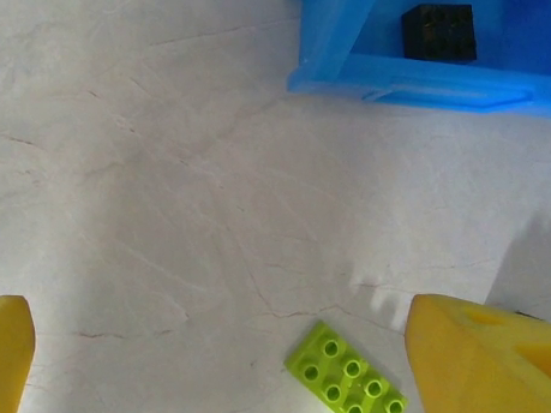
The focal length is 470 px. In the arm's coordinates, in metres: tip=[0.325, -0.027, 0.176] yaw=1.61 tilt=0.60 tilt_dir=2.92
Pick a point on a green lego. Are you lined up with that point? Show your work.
Green lego: at (330, 369)
Spot straight below the gripper: (164, 247)
Gap right in the picture ~ 0.087 m
Gap up in the picture ~ -0.064 m
Picture right, in the arm's axes = (cos(yaw), sin(yaw)) = (cos(1.61), sin(1.61)) = (-0.039, 0.999)
Picture up, in the arm's axes = (-sin(yaw), cos(yaw)) = (-0.999, -0.039)
Move = gap right * picture right + gap up * picture up = 0.087 * (-0.039, 0.999) + (-0.064) * (-0.999, -0.039) = (0.061, 0.089) m
Target = tip + move = (0.325, -0.027) + (0.061, 0.089) = (0.386, 0.062) m
Length of the move = sqrt(0.061**2 + 0.089**2) = 0.108 m
Lined up (within 0.02 m)? 0.108 >= 0.02, so no
